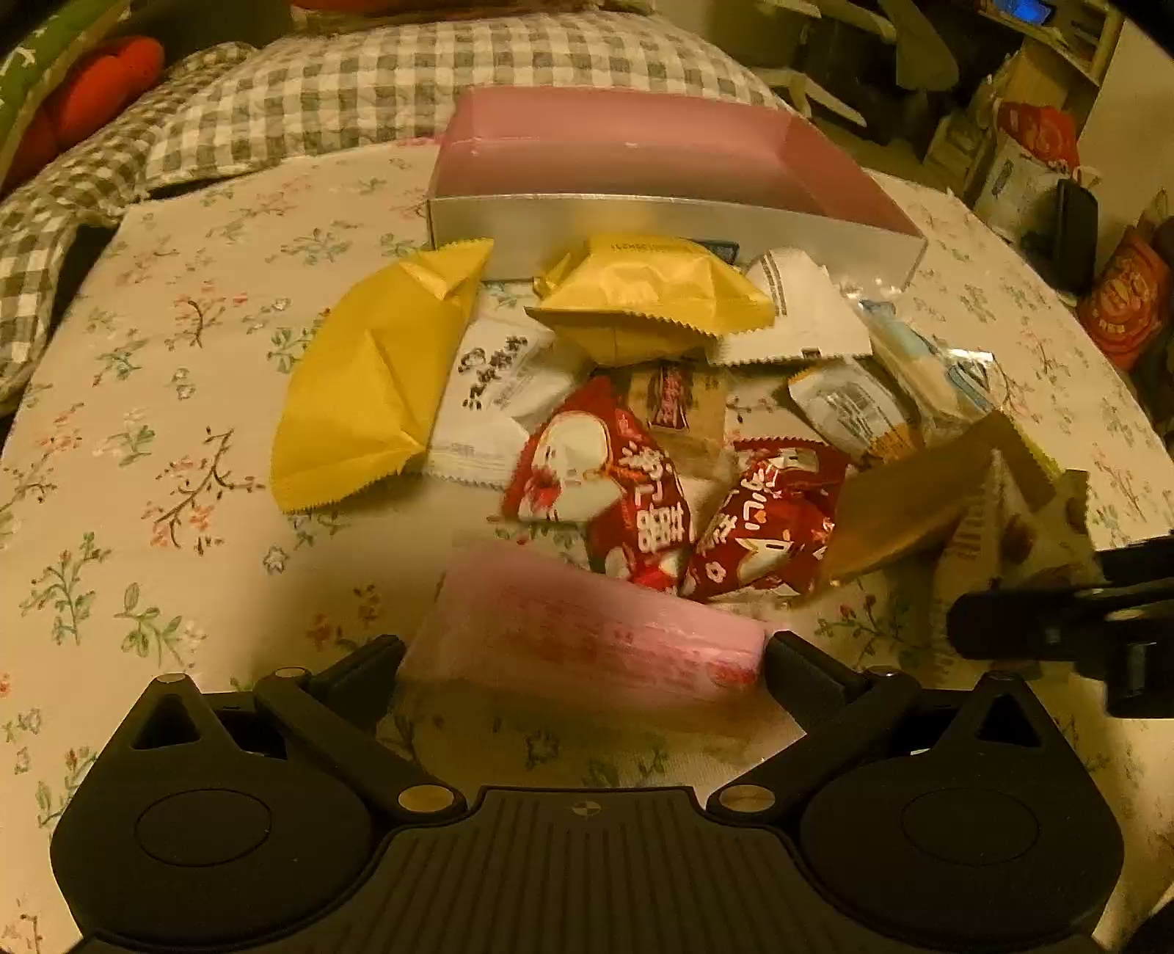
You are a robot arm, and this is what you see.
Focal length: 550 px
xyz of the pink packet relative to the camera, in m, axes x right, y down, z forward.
(-0.017, 0.028, 0.131)
